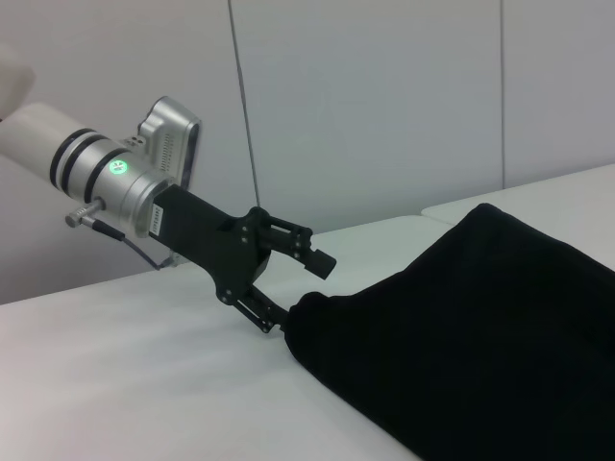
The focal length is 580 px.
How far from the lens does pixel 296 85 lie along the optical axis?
31.40 inches

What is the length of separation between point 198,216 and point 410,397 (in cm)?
21.3

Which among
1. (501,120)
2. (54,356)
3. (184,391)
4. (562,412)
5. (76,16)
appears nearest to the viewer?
(562,412)

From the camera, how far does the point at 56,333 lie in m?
0.563

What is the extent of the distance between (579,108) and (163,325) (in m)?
0.755

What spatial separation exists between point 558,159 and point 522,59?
18.5 centimetres

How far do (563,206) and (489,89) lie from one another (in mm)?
219

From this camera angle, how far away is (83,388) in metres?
0.455

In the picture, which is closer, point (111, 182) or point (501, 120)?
point (111, 182)

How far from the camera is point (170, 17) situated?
0.728 m

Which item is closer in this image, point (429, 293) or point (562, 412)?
point (562, 412)

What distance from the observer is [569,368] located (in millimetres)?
392

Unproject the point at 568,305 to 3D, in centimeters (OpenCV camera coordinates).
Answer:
(21.1, 6.1, 48.5)

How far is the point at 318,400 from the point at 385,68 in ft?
1.840

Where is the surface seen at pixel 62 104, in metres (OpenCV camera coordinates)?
(-0.306, -0.156, 0.717)

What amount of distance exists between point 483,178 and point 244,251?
0.587 metres

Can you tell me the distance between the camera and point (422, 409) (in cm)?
36.4

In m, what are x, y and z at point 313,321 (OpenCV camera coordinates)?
(0.000, 0.076, 0.495)

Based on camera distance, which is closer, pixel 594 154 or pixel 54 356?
pixel 54 356

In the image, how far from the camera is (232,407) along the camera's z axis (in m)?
0.405

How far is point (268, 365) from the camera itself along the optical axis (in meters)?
0.457

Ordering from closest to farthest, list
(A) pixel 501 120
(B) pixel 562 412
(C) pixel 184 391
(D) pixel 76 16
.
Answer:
(B) pixel 562 412 → (C) pixel 184 391 → (D) pixel 76 16 → (A) pixel 501 120

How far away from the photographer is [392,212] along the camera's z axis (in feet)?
2.942
